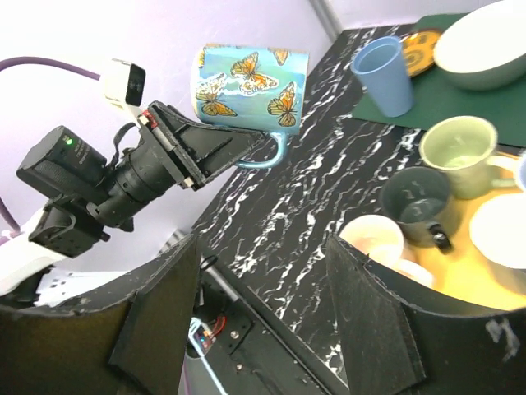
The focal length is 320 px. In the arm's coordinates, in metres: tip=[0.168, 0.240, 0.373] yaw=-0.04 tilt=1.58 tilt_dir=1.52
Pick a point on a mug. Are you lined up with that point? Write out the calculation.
Mug: at (457, 147)
Spot straight below the gripper: (447, 382)
Error right in the picture ≈ 0.124 m
Error up in the picture ≈ 0.278 m
Picture right, in the arm's axes = (cos(yaw), sin(yaw)) = (cos(-0.04), sin(-0.04)) = (0.999, -0.040)
Picture up, in the arm's axes = (-sin(yaw), cos(yaw)) = (0.040, 0.999)
Move = error right × picture right + error up × picture up = 0.124 × (0.999, -0.040) + 0.278 × (0.040, 0.999) = (0.135, 0.273) m
New position = tip + move = (0.168, 0.240) + (0.135, 0.273) = (0.303, 0.513) m
Distance to move = √(0.135² + 0.273²) = 0.305 m
Lined up (within 0.02 m)? 0.305 ≥ 0.02, so no
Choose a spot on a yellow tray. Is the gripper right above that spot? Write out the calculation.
Yellow tray: at (461, 271)
Spot straight below the gripper: (447, 382)
Error right in the picture ≈ 0.060 m
Error up in the picture ≈ 0.121 m
Picture right, in the arm's axes = (cos(yaw), sin(yaw)) = (cos(-0.04), sin(-0.04)) = (0.999, -0.040)
Picture up, in the arm's axes = (-sin(yaw), cos(yaw)) = (0.040, 0.999)
Move = error right × picture right + error up × picture up = 0.060 × (0.999, -0.040) + 0.121 × (0.040, 0.999) = (0.065, 0.118) m
New position = tip + move = (0.168, 0.240) + (0.065, 0.118) = (0.233, 0.358) m
Distance to move = √(0.065² + 0.118²) = 0.135 m
Lined up (within 0.02 m)? 0.135 ≥ 0.02, so no
